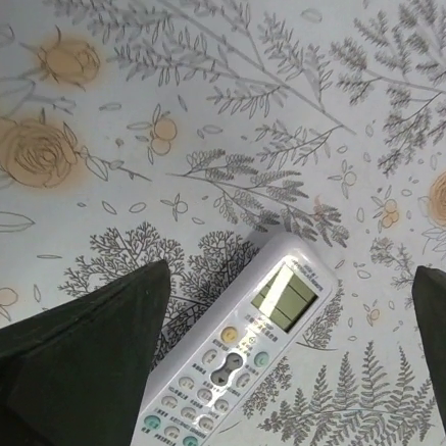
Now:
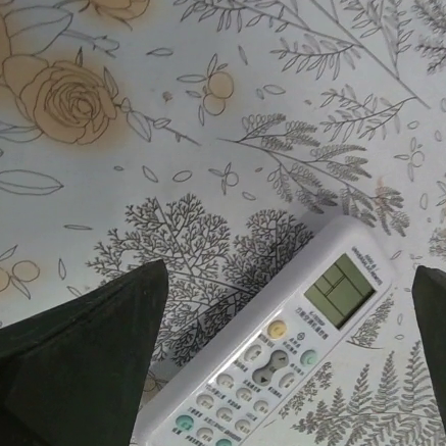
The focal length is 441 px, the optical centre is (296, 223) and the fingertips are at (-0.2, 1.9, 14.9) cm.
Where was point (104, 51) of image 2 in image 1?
[63, 109]
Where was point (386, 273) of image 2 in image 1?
[325, 280]
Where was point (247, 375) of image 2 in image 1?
[206, 376]
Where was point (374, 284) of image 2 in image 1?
[315, 290]
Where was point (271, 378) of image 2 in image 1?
[228, 378]
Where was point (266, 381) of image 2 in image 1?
[224, 381]
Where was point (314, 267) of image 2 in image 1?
[259, 279]
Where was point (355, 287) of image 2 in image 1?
[299, 294]
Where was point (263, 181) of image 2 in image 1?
[210, 207]
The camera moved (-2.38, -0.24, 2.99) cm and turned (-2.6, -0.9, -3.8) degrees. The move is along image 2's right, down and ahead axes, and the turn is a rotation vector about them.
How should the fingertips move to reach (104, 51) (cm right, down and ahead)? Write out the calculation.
Match in image 1: (63, 109)
Lens distortion: small
With the camera's turn undone = (63, 109) rotated by (2.6, 0.9, 3.8) degrees = (77, 73)
Parallax in x = 77 - 104 = -27 px
Pixels from centre = 77 - 296 = -219 px
Depth = (focal length * move right - pixels from centre * move ahead) / parallax = (441 * (-2.38) - (-219) * 2.99) / (-27) = (-1049.58 - (-654.81)) / (-27) = -394.77 / (-27) = 14.6 cm
Right of the camera = (x - centre x) * depth / focal length = (104 - 296) * 14.6 / 441 = -6.4 cm
Down from the camera = (y - centre y) * depth / focal length = (51 - 223) * 14.6 / 441 = -5.7 cm
Offset = (right, down, depth) - fingertips = (-6.4, -5.7, 14.6) - (-0.2, 1.9, 14.9) = (-6.2, -7.6, -0.3) cm
Would closing now pinch that exact spot? no
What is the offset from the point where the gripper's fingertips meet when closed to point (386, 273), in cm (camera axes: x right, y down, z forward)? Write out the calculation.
Match in image 1: (325, 280)
Lens distortion: small
With the camera's turn undone = (325, 280) rotated by (2.6, 0.9, 3.8) degrees = (329, 262)
Parallax in x = 329 - 386 = -57 px
Pixels from centre = 329 - 296 = 33 px
Depth = (focal length * move right - pixels from centre * move ahead) / parallax = (441 * (-2.38) - 33 * 2.99) / (-57) = (-1049.58 - 98.67) / (-57) = -1148.25 / (-57) = 20.1 cm
Right of the camera = (x - centre x) * depth / focal length = (386 - 296) * 20.1 / 441 = 4.1 cm
Down from the camera = (y - centre y) * depth / focal length = (273 - 223) * 20.1 / 441 = 2.3 cm
Offset = (right, down, depth) - fingertips = (4.1, 2.3, 20.1) - (-0.2, 1.9, 14.9) = (4.3, 0.4, 5.2) cm
Would closing now pinch that exact spot? no
